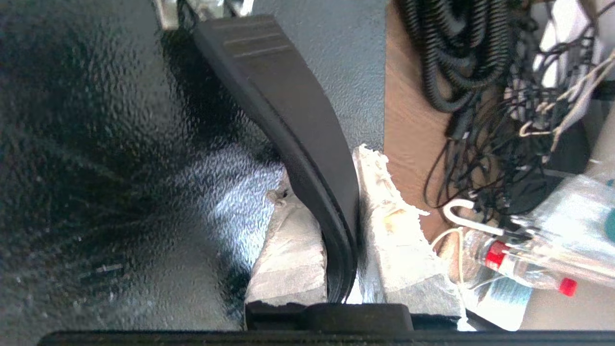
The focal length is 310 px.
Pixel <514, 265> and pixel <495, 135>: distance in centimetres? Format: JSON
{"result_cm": 27.5}

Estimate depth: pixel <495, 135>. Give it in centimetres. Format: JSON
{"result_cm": 64.7}

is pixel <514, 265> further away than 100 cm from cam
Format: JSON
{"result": false}

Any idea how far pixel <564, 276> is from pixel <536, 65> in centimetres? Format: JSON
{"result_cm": 42.1}

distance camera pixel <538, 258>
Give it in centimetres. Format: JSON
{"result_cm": 55.4}

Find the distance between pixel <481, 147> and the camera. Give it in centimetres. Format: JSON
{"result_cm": 65.6}

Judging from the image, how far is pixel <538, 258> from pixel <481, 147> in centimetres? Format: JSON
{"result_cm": 23.9}

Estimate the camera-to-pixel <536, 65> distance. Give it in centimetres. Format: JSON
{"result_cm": 59.1}

